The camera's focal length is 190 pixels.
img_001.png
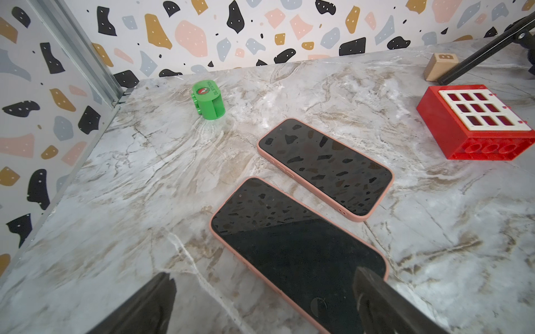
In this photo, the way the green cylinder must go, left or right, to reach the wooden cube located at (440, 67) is right.
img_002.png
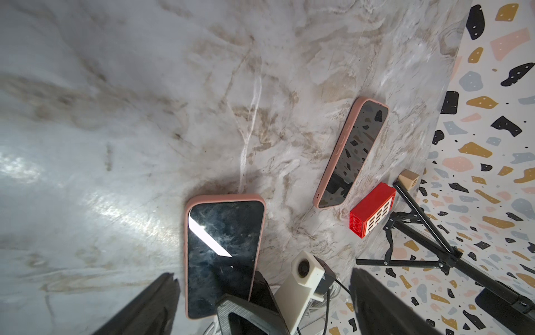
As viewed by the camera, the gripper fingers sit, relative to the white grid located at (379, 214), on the left.
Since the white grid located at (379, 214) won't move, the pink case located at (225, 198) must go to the right in the image to meet it.
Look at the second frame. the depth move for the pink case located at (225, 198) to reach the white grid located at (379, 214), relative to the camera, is farther
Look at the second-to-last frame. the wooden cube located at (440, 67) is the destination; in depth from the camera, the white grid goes farther
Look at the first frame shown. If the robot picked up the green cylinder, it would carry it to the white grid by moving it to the right in the frame.
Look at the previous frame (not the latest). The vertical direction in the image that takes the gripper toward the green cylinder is up.
